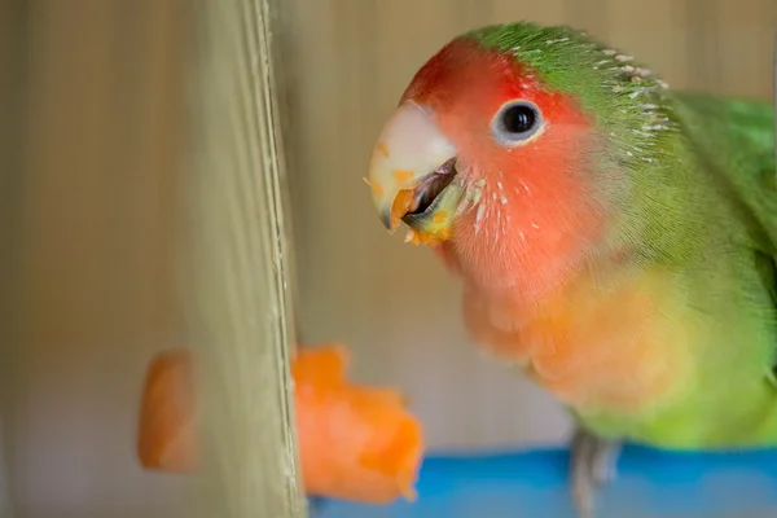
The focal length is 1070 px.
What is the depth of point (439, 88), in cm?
16.6
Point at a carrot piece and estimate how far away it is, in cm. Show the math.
Location: (326, 426)
Opposite edges: (143, 403), (422, 444)
Apparent size = sqrt((422 - 143)**2 + (444 - 403)**2) = 282 px
Physical size ~ 4.7 cm
Distance from the camera = focal length * physical size / apparent size = 1070 * 4.7 / 282 = 17.8 cm
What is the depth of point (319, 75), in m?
0.214
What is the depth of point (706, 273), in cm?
18.3
